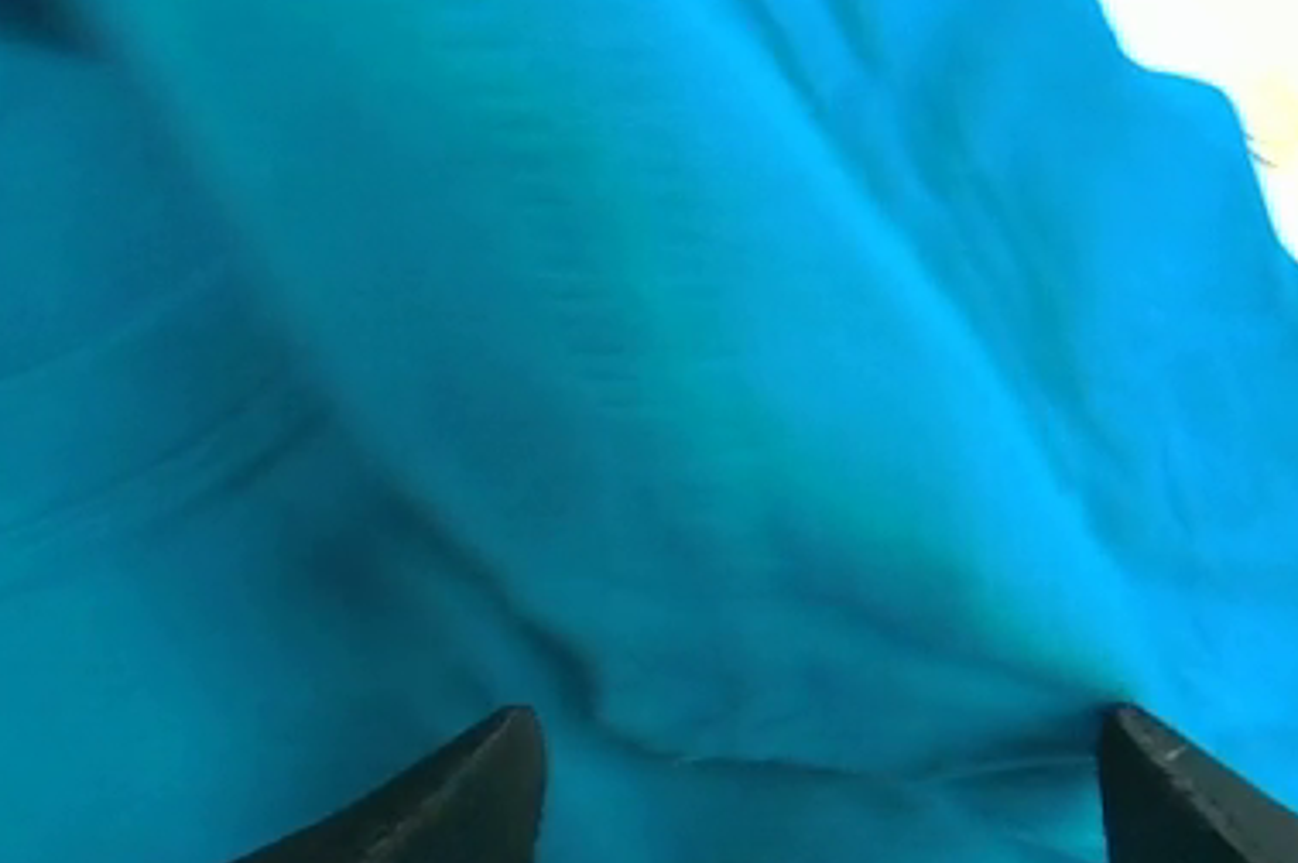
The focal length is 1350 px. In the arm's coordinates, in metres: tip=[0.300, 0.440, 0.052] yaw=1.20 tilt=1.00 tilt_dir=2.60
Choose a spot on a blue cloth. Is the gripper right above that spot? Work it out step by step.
Blue cloth: at (131, 412)
Spot straight below the gripper: (788, 737)
Gap right in the picture: about -0.078 m
Gap up in the picture: about 0.038 m
Picture right, in the arm's axes = (cos(yaw), sin(yaw)) = (cos(1.20), sin(1.20)) = (0.362, 0.932)
Picture up, in the arm's axes = (-sin(yaw), cos(yaw)) = (-0.932, 0.362)
Move = gap right * picture right + gap up * picture up = -0.078 * (0.362, 0.932) + 0.038 * (-0.932, 0.362) = (-0.064, -0.059) m
Goal = tip + move = (0.300, 0.440) + (-0.064, -0.059) = (0.236, 0.381) m
Distance to move = sqrt((-0.064)^2 + (-0.059)^2) = 0.087 m
Lined up (within 0.02 m)? 0.087 >= 0.02, so no
